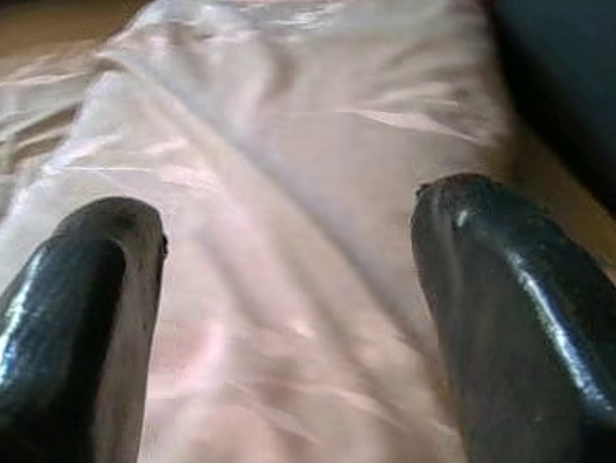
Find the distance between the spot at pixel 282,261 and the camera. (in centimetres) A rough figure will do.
approximately 36 cm
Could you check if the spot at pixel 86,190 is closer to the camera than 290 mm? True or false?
false
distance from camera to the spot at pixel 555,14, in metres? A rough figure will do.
approximately 0.56 m
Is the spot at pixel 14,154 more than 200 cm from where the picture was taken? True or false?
false
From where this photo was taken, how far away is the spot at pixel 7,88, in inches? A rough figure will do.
approximately 31 in
